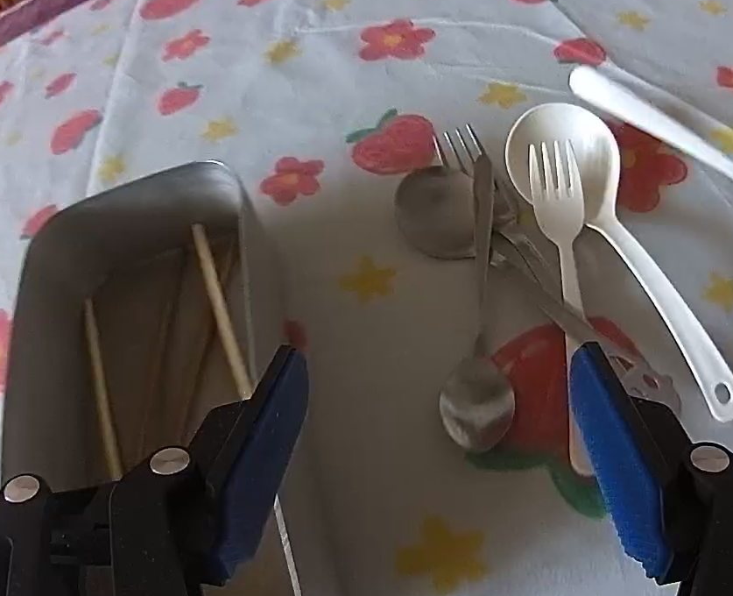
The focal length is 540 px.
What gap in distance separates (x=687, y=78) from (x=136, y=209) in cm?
33.6

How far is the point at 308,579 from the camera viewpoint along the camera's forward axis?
147 mm

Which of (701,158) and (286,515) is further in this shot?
(701,158)

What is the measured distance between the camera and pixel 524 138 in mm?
248

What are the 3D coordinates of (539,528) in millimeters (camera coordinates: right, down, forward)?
(61, 88, 181)

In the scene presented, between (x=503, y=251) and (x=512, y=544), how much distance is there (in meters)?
0.130

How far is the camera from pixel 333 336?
0.788ft

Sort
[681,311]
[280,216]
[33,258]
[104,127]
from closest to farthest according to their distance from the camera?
1. [681,311]
2. [33,258]
3. [280,216]
4. [104,127]

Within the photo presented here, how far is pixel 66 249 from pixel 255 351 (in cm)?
14.4

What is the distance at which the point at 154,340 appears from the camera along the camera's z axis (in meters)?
0.256

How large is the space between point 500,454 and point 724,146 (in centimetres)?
21.2

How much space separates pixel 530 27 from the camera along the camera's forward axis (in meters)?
0.330

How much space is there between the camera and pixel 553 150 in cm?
24.0

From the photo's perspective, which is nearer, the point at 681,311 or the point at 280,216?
the point at 681,311

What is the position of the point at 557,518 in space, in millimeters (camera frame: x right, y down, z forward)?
(68, 85, 181)

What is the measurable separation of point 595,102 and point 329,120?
16.0 cm

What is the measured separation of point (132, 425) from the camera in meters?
0.235

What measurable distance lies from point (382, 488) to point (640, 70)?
0.289 meters

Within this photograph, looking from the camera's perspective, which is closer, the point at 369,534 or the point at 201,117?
the point at 369,534

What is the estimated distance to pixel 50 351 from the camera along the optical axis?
23.1 cm

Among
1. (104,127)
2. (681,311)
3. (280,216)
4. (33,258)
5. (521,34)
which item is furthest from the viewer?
(104,127)

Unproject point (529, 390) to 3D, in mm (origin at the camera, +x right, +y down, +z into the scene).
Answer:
(64, 39, 209)

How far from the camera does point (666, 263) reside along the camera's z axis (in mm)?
222
